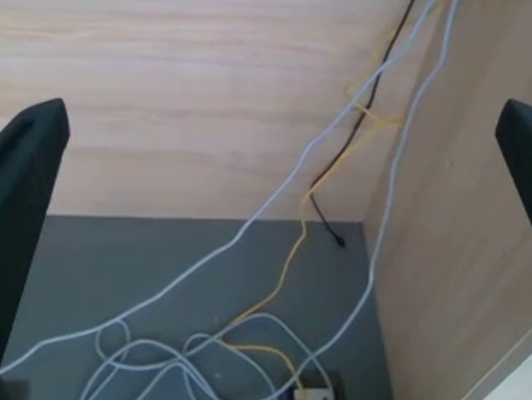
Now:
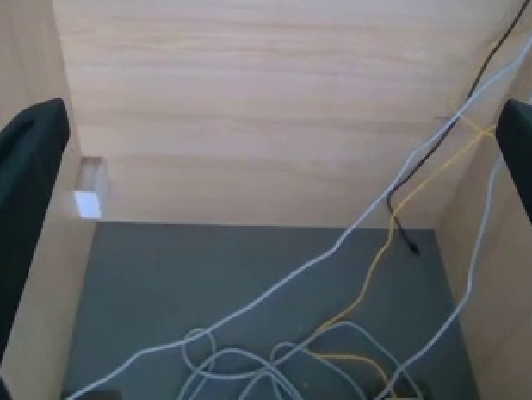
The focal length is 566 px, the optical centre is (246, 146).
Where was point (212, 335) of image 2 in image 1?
[127, 325]
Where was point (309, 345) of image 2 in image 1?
[223, 336]
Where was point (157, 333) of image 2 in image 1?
[72, 322]
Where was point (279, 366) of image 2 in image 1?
[191, 357]
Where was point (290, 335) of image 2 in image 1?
[205, 326]
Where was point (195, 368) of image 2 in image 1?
[106, 358]
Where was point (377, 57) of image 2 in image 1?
[277, 47]
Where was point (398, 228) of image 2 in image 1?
[320, 220]
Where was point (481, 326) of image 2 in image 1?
[391, 319]
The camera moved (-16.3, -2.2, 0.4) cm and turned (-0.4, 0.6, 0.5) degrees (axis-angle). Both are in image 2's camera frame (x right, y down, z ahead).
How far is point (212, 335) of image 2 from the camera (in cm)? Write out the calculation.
In image 1: (127, 325)
Lens distortion: small
Corrected for the turn = (127, 325) rotated by (0.4, -0.6, -0.5) degrees = (123, 322)
Disparity in x = 123 - 212 = -89 px
Pixels from centre = 123 - 246 = -123 px
Depth = (focal length × move right - pixels from centre × move ahead) / disparity = (566 × (-16.3) - (-123) × 0.4) / (-89) = (-9225.8 - (-49.2)) / (-89) = -9176.6 / (-89) = 103.1 cm
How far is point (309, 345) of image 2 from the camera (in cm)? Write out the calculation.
In image 1: (223, 336)
Lens distortion: small
Corrected for the turn = (223, 336) rotated by (0.4, -0.6, -0.5) degrees = (219, 332)
Disparity in x = 219 - 309 = -90 px
Pixels from centre = 219 - 246 = -27 px
Depth = (focal length × move right - pixels from centre × move ahead) / disparity = (566 × (-16.3) - (-27) × 0.4) / (-90) = (-9225.8 - (-10.8)) / (-90) = -9215 / (-90) = 102.4 cm
